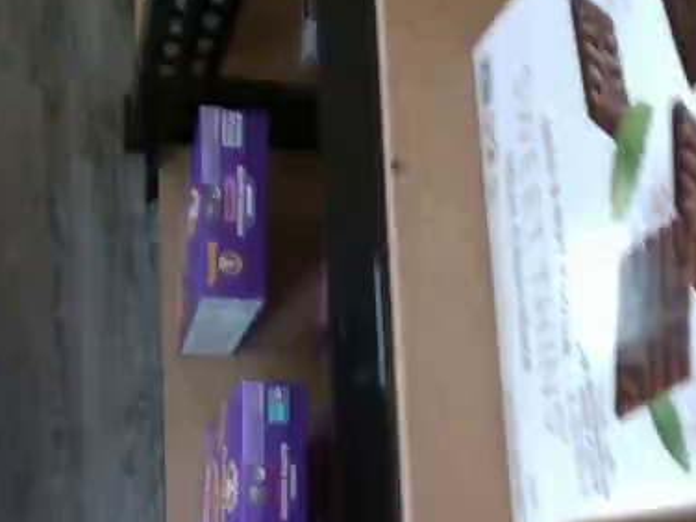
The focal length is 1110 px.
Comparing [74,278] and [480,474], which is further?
[74,278]

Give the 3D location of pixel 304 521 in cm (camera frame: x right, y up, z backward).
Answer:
(-3.0, -17.4, -73.9)

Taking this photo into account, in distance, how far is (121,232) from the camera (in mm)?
1053

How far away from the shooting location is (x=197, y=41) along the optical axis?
872 millimetres

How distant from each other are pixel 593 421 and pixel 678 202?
5.8 cm

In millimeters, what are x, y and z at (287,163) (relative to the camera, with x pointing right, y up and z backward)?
(-55, 89, -1043)

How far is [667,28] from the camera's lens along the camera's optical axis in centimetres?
22.3

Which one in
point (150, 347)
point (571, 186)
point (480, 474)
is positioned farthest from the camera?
point (150, 347)

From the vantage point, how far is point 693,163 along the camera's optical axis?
0.211 metres

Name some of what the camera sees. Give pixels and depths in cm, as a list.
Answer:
- tan shelf board [443, 445]: 29.8 cm

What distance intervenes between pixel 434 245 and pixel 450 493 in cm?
7.0

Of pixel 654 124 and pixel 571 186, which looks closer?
pixel 654 124

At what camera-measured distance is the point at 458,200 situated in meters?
0.319

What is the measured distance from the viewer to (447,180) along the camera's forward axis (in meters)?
0.320

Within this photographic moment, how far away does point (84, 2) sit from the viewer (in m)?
1.112

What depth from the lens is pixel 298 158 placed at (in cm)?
104.3

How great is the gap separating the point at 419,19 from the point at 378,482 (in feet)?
0.449

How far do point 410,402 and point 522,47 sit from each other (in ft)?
0.323
